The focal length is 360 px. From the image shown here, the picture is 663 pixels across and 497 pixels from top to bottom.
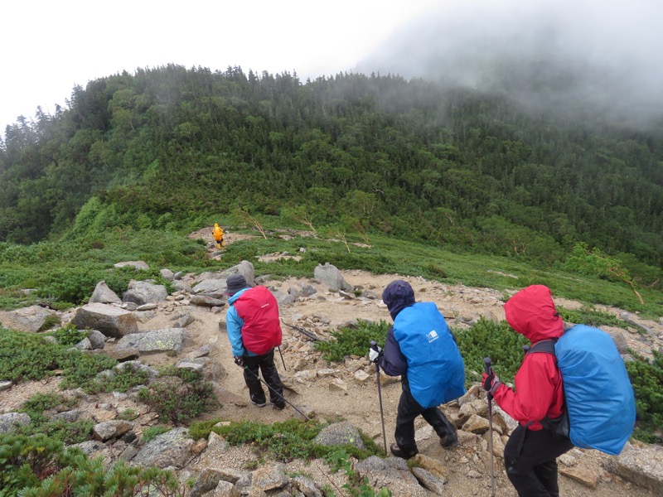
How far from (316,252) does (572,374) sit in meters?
17.4

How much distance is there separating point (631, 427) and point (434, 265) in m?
17.4

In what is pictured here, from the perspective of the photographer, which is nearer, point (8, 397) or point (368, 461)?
point (368, 461)

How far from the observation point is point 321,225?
3538 cm

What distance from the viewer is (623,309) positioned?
15.9m

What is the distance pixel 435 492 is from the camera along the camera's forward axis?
3.36 metres

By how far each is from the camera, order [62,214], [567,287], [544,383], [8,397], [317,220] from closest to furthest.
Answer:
1. [544,383]
2. [8,397]
3. [567,287]
4. [317,220]
5. [62,214]

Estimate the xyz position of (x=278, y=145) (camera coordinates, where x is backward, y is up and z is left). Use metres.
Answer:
(-63.72, 18.40, 9.53)

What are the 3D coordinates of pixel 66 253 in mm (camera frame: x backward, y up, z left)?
(-17641, -266, 13070)

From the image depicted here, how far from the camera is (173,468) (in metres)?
3.31

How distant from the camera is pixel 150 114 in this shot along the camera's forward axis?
2452 inches

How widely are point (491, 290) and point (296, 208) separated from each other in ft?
82.1

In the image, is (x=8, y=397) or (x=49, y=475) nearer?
(x=49, y=475)

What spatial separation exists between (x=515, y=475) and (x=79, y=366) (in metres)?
5.93

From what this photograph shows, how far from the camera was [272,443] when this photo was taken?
3.81m

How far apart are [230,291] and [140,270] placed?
9358 mm

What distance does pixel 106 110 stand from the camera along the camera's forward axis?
6888 centimetres

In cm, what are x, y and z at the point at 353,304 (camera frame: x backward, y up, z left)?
(-1093, -171, -67)

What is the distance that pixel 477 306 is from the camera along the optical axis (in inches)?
468

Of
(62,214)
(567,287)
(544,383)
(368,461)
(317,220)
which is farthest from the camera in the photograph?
(62,214)

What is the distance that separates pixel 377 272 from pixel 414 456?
1275 cm

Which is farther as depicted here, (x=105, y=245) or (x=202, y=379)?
(x=105, y=245)

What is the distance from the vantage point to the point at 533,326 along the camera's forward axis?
2.71 meters
